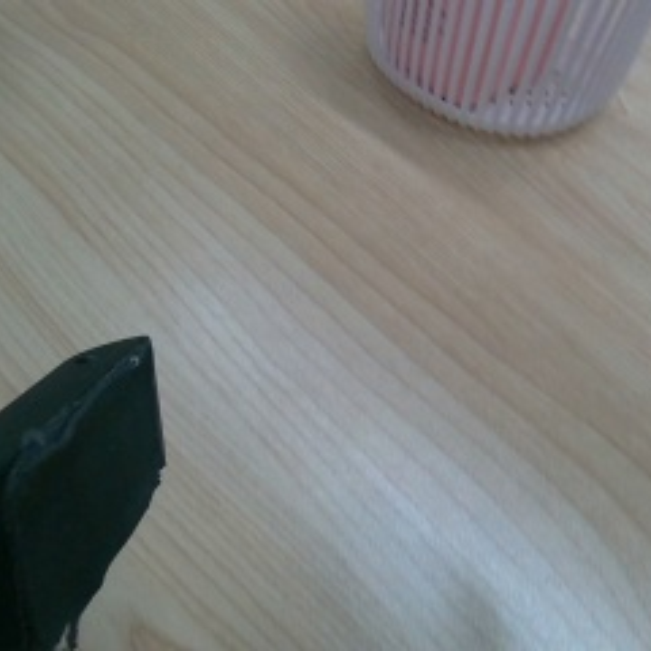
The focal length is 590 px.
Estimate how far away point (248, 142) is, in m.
0.252
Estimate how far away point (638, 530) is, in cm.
17.0
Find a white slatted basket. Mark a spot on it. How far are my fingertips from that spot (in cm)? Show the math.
Where the fingertips would meet: pixel (422, 359), depth ≈ 11.2 cm
White slatted basket: pixel (514, 63), depth ≈ 22.6 cm
Ahead = object depth - fingertip depth = 22.6 - 11.2 = 11.4 cm
Right of the fingertips ≈ 4.4 cm
Down from the fingertips ≈ -10.7 cm
Total distance = √(ahead² + right² + down²) = √(11.4² + 4.4² + (-10.7)²) = 16.2 cm
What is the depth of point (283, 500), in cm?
16.9
